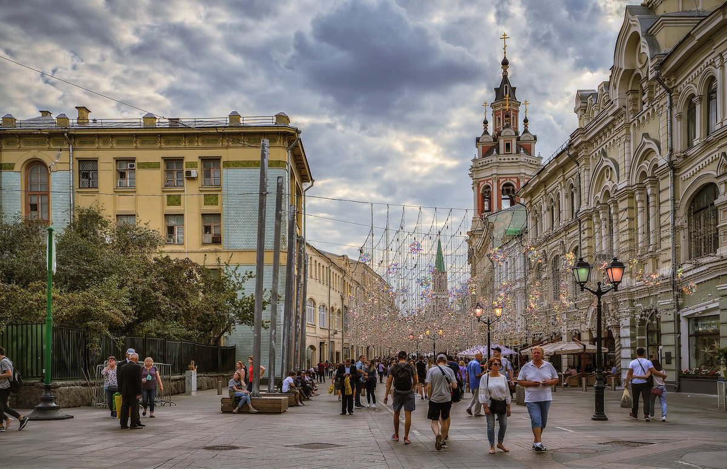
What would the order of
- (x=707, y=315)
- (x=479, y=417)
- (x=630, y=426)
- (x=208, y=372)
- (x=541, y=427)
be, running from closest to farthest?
(x=541, y=427) → (x=630, y=426) → (x=479, y=417) → (x=707, y=315) → (x=208, y=372)

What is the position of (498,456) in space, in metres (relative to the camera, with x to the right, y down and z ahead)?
(1.91, 3.13, 12.29)

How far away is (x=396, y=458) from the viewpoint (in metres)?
12.2

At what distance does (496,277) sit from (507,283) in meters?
13.3

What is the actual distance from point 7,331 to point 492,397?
620 inches

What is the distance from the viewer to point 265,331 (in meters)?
47.3

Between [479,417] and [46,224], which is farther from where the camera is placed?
[46,224]

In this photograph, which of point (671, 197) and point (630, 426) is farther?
point (671, 197)

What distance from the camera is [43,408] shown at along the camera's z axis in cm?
1916

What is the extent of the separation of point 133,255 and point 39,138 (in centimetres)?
1546

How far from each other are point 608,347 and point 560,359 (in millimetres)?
10602

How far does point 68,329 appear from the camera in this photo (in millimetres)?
24938

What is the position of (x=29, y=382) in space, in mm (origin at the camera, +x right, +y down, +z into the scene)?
(-8619, 3828, 22547)

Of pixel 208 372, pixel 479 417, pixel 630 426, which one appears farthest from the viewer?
pixel 208 372

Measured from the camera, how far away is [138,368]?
16609 millimetres

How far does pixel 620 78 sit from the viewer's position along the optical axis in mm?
36562

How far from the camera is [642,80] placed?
34.7 meters

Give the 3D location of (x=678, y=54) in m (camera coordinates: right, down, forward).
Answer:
(10.72, -6.14, 29.72)

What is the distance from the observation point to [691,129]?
3008cm

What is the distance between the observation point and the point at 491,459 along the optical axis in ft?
39.2

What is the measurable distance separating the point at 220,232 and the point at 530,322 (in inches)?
763

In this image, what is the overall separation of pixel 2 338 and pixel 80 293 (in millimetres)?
4332

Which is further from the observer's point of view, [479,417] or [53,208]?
[53,208]
